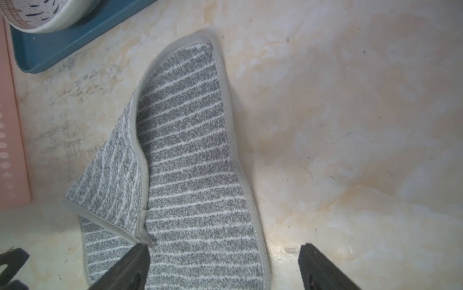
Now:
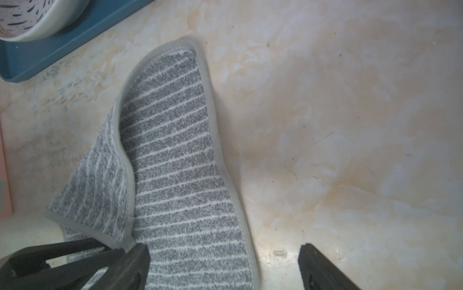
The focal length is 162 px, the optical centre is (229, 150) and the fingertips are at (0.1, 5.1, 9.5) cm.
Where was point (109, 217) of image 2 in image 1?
[121, 210]
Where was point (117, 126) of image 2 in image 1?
[134, 119]
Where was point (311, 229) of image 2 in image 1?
[325, 229]
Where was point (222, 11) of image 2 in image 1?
[240, 4]
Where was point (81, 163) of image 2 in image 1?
[97, 155]
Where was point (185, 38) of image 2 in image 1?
[202, 32]
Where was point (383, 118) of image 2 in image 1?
[405, 119]
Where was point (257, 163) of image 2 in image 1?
[271, 161]
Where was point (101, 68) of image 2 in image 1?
[117, 60]
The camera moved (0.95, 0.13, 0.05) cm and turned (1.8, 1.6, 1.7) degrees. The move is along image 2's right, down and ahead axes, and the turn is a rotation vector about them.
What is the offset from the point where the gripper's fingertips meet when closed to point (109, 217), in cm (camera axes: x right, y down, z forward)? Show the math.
In image 1: (121, 210)
Lens distortion: small
Corrected for the turn = (121, 210) rotated by (-1.8, -1.6, -1.7) degrees = (115, 220)
Shift in x = 115 - 109 = 6 px, too small to triangulate
Estimated depth ≈ 18.3 cm
Right of the camera ≈ -13.5 cm
Down from the camera ≈ 7.1 cm
From the fingertips = (right, down, depth) - fingertips = (-13.5, 7.1, 18.3) - (0.1, 5.1, 9.5) = (-13.6, 2.0, 8.8) cm
Between the fingers? no
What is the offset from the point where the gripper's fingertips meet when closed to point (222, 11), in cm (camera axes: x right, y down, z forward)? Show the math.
In image 1: (240, 4)
Lens distortion: small
Corrected for the turn = (240, 4) rotated by (-1.8, -1.6, -1.7) degrees = (231, 13)
Shift in x = 231 - 222 = 9 px, too small to triangulate
Estimated depth ≈ 15.4 cm
Right of the camera ≈ -0.6 cm
Down from the camera ≈ -12.3 cm
From the fingertips = (right, down, depth) - fingertips = (-0.6, -12.3, 15.4) - (0.1, 5.1, 9.5) = (-0.7, -17.4, 5.9) cm
Between the fingers? no
